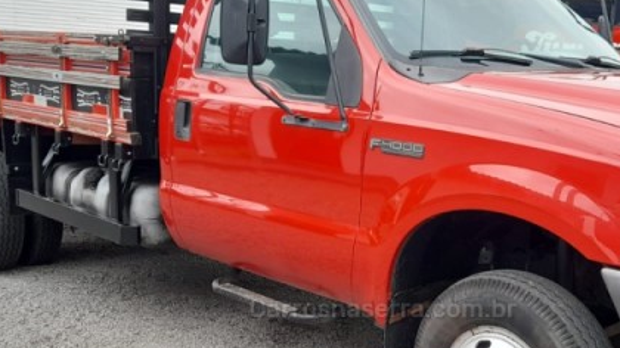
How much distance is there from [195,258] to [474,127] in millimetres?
3855

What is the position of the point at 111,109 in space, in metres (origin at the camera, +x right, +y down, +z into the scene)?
(-1.02, -0.33, 4.83)

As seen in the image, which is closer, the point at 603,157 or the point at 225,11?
the point at 603,157

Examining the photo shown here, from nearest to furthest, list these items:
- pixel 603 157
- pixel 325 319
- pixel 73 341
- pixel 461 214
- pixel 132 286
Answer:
1. pixel 603 157
2. pixel 461 214
3. pixel 325 319
4. pixel 73 341
5. pixel 132 286

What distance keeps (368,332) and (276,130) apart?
158 centimetres

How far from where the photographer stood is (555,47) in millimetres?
3934

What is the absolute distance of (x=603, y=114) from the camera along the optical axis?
2.87 metres

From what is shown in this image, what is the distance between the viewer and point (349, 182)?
3.54 meters

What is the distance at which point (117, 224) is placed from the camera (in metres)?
4.93

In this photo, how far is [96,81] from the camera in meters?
4.92

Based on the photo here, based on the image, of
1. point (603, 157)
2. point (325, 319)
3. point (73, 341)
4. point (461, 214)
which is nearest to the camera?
point (603, 157)

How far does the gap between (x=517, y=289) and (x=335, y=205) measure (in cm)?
94

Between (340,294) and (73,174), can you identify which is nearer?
(340,294)

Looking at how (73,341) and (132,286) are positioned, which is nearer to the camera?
(73,341)

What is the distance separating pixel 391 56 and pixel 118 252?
3897mm

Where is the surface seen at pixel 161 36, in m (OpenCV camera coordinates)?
(-0.76, -0.71, 4.82)

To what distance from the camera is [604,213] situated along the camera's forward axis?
2652 millimetres

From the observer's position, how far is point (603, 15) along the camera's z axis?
17.1 ft

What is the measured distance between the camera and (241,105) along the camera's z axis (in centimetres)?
406

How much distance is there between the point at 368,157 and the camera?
3.45m

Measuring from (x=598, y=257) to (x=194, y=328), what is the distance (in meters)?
2.88

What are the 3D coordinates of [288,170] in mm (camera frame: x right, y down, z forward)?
(-88, -15, 3834)

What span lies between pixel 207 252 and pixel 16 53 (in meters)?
2.02
